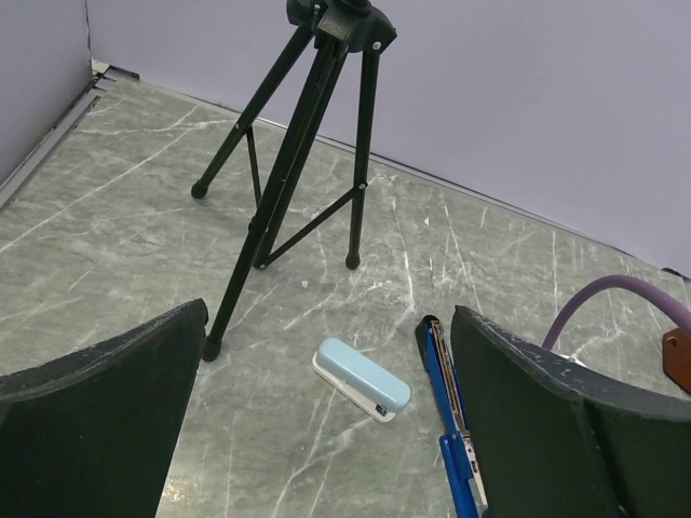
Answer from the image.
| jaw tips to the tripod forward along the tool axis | 20.1 cm |
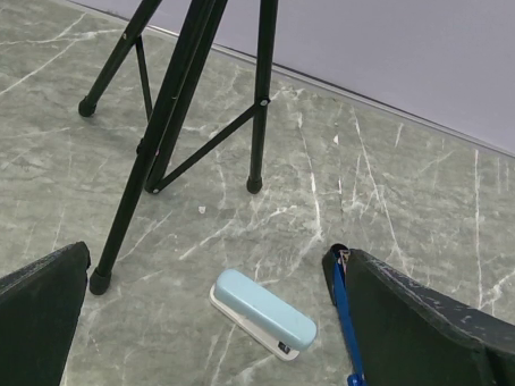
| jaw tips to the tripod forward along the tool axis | 17.4 cm |
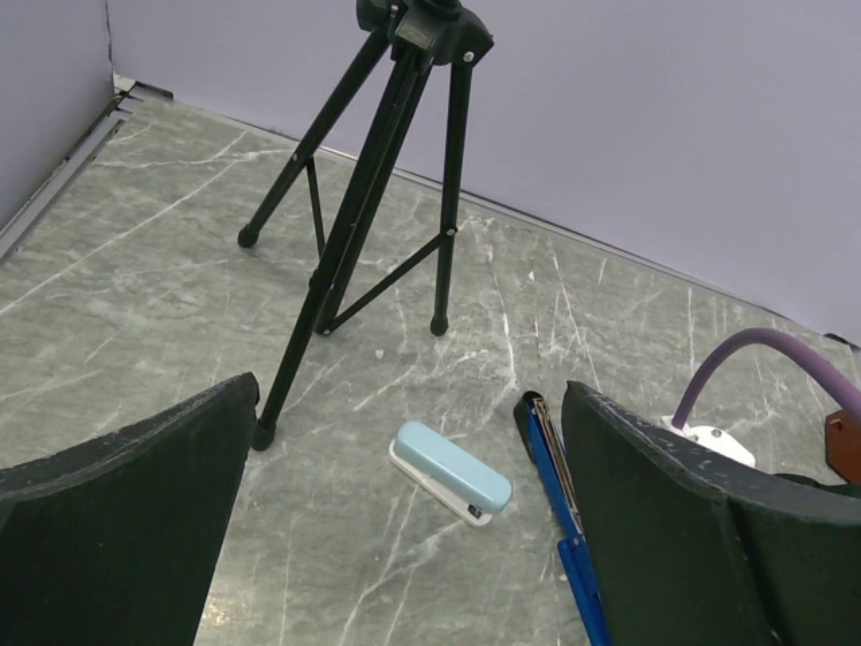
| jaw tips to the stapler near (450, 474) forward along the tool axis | 9.5 cm |
